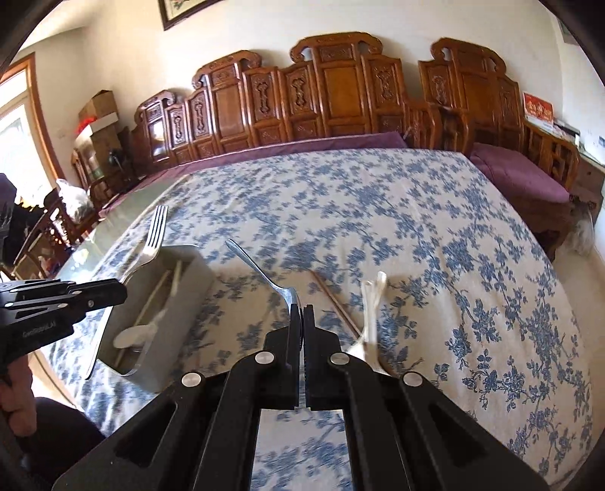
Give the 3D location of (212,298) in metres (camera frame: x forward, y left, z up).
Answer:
(0.303, 0.122, -0.060)

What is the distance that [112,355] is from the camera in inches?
8.91

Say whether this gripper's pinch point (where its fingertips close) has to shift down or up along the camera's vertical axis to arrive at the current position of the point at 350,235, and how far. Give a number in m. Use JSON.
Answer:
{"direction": "up", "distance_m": 0.065}

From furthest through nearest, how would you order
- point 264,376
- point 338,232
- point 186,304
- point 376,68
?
1. point 376,68
2. point 338,232
3. point 186,304
4. point 264,376

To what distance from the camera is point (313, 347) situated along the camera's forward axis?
0.088m

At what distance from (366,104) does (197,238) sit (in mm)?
1139

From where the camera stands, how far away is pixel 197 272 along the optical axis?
29.1 cm

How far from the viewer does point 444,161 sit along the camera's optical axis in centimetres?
50.5

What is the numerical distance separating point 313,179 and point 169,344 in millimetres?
441

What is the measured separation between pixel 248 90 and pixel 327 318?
142.9cm

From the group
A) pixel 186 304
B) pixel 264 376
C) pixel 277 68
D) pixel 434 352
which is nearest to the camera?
pixel 264 376

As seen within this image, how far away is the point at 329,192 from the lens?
0.460 metres

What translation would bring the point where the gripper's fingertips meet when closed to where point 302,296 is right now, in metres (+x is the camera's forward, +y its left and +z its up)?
(0.150, 0.000, -0.014)

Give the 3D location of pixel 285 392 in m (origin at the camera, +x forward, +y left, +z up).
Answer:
(0.068, 0.005, -0.046)

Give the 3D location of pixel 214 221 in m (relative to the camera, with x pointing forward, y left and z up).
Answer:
(0.457, 0.181, 0.069)

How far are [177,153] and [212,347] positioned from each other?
1703mm

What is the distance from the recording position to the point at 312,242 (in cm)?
35.1

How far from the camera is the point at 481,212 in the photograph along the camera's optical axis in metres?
0.330

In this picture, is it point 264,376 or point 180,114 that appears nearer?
point 264,376

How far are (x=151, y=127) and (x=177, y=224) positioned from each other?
63.10 inches

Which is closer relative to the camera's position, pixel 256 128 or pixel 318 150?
pixel 318 150

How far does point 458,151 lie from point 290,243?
0.745 meters

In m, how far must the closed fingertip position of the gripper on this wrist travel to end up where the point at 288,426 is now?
0.125

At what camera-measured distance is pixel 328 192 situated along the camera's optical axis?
45.8 centimetres

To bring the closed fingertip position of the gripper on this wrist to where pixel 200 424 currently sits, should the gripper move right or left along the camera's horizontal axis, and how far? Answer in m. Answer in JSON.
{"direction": "left", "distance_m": 0.032}

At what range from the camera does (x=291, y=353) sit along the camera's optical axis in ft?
0.274

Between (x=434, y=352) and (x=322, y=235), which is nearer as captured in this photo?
(x=434, y=352)
